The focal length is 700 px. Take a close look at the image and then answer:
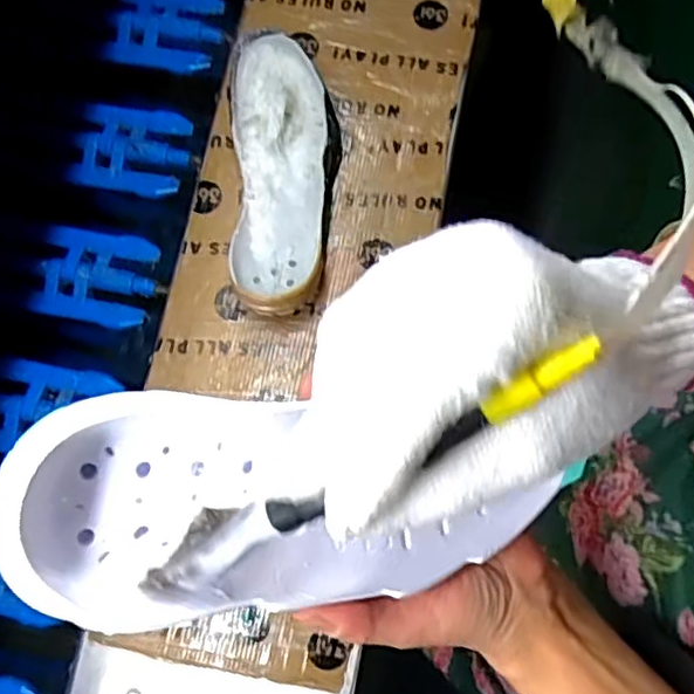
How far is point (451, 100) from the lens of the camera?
2.263ft

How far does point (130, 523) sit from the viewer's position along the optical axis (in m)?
0.256

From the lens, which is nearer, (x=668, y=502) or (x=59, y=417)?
(x=59, y=417)

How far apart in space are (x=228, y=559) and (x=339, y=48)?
0.590 meters

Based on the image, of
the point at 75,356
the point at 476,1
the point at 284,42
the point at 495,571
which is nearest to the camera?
the point at 495,571

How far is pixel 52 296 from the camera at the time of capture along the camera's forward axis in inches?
27.38

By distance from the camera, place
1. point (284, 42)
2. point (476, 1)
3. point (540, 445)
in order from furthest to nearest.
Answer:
point (476, 1)
point (284, 42)
point (540, 445)

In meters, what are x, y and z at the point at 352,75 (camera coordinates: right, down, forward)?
(0.006, -0.271, 0.695)

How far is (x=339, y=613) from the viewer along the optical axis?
0.277 m

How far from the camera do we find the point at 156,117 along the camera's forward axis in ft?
2.409

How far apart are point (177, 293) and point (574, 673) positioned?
0.465 m

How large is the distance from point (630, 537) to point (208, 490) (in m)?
0.232

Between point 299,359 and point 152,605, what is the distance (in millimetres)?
407

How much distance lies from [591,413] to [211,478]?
0.139m

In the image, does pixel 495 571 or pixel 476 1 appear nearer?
pixel 495 571

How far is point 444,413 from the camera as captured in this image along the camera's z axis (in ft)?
0.657

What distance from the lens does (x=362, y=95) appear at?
69.4cm

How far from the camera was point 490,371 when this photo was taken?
0.644ft

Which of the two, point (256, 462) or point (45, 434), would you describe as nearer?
point (45, 434)

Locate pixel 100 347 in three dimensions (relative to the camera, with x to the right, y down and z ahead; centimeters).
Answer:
(-32.1, 0.0, 90.8)

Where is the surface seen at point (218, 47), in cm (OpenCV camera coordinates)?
(-13.8, -32.1, 74.2)

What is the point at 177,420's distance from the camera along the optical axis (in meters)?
0.264

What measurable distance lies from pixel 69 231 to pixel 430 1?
1.436 feet
